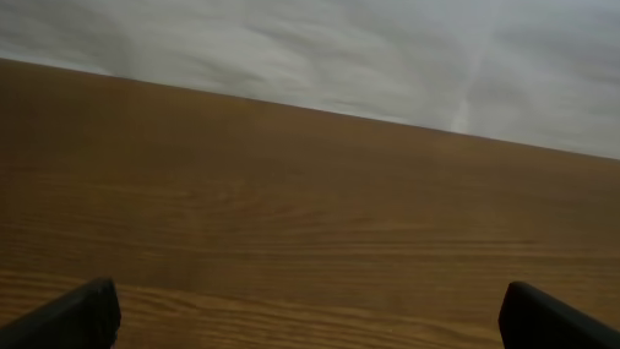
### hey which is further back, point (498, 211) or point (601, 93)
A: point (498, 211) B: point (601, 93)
B: point (601, 93)

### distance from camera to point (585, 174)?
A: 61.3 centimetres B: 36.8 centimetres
A: 61.3 centimetres

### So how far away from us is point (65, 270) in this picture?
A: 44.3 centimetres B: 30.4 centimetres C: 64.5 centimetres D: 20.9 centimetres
B: 30.4 centimetres

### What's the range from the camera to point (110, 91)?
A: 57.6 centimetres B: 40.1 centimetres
A: 57.6 centimetres

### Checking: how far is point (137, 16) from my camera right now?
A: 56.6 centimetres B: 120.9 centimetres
A: 56.6 centimetres

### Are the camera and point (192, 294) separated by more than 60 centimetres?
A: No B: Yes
A: No

